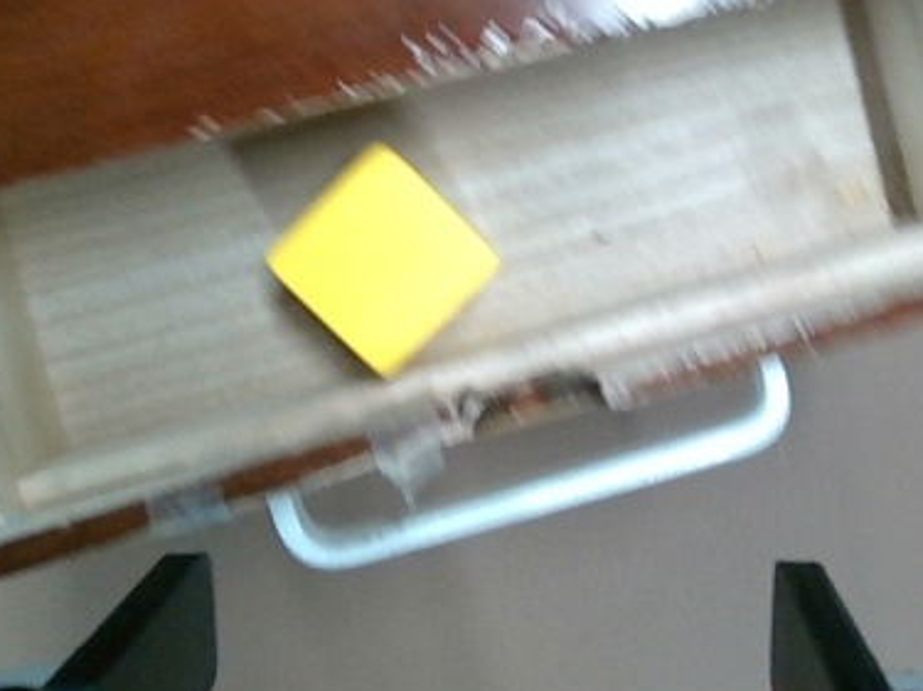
<question>For the TCP to reach the drawer located at (710, 195), what translation is needed in the TCP frame (centimeters)? Digits only. Positive means right and down and forward.</question>
<answer>[+6.3, -5.4, +17.6]</answer>
<question>How distant is the small bright yellow cube located at (380, 256) from the gripper fingertips (centimeters)? Digits only.</question>
<answer>13.2</answer>
